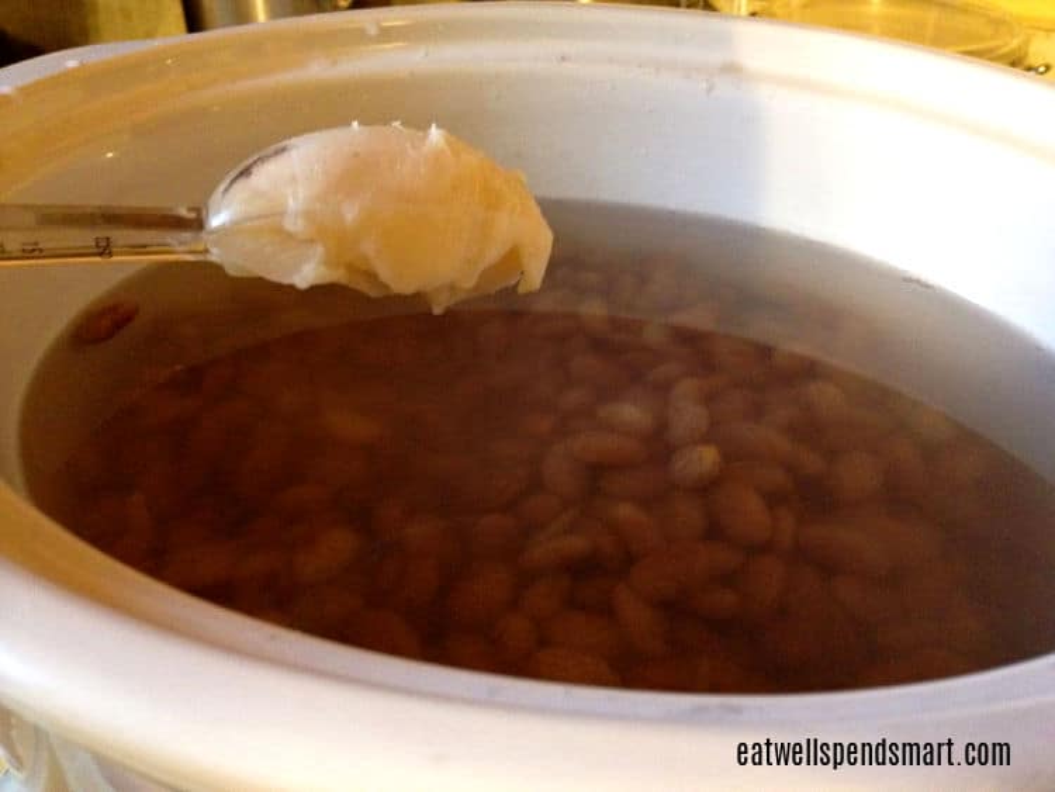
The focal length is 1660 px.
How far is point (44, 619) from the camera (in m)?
0.209
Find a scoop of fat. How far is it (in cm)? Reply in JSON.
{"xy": [380, 215], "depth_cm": 29.6}
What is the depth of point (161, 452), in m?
0.320
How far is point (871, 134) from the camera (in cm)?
37.3
